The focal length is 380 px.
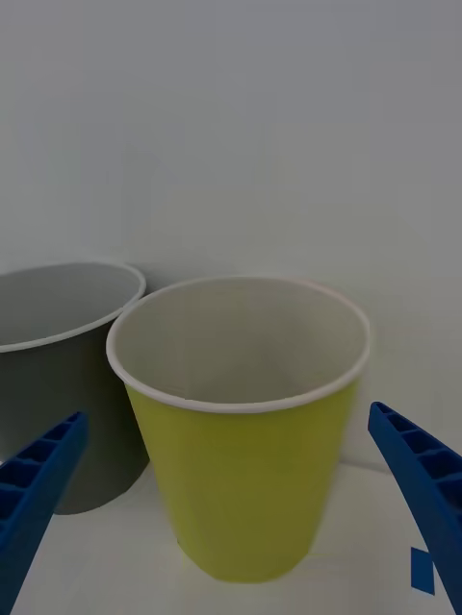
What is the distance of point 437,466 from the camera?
0.109m

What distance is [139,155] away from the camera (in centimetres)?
39.3

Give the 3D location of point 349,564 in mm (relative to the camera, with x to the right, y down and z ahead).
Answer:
(115, 239, 350)

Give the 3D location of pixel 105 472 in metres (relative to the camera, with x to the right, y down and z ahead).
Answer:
(-0.127, 0.169, 0.392)

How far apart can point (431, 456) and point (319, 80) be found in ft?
1.020

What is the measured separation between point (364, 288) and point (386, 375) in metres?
0.098

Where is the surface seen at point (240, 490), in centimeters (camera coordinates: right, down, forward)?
(0.9, 12.6, 26.3)

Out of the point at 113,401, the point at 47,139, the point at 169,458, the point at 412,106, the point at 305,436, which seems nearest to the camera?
the point at 305,436

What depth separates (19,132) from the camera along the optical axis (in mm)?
430

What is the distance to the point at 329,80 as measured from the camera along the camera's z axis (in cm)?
30.9

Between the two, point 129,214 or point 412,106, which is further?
point 129,214

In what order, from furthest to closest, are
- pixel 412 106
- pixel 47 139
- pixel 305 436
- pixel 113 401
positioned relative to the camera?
pixel 47 139
pixel 113 401
pixel 412 106
pixel 305 436

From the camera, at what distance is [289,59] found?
1.026 feet

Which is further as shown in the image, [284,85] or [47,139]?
[47,139]

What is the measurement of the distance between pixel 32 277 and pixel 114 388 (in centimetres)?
19.7

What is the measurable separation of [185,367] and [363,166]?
0.257 m

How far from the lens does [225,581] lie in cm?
34.0

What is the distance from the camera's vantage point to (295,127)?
1.090 feet

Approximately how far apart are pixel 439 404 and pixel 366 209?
0.702ft

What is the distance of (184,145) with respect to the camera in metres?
0.373

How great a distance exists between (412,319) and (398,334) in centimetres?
2.0

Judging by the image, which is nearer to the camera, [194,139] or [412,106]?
[412,106]

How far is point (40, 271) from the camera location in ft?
1.494
